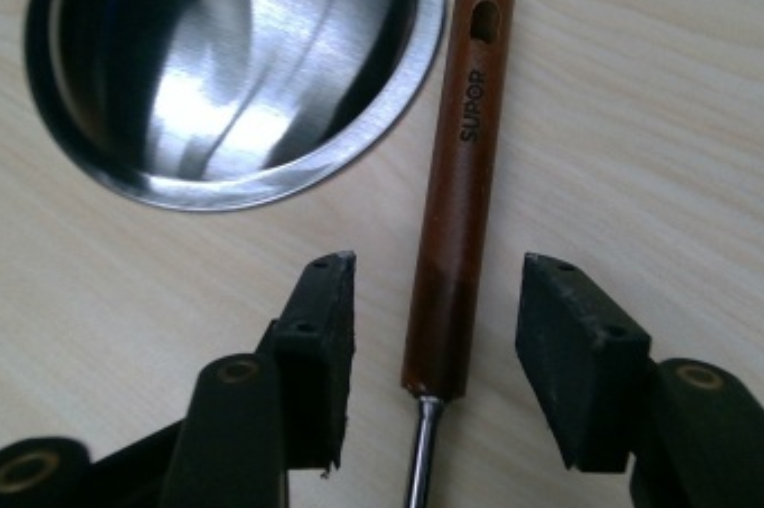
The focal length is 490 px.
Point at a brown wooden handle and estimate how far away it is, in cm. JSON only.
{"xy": [458, 209], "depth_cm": 13.1}
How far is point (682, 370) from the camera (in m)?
0.067
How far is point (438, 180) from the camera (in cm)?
13.5
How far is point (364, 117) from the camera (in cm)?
15.5
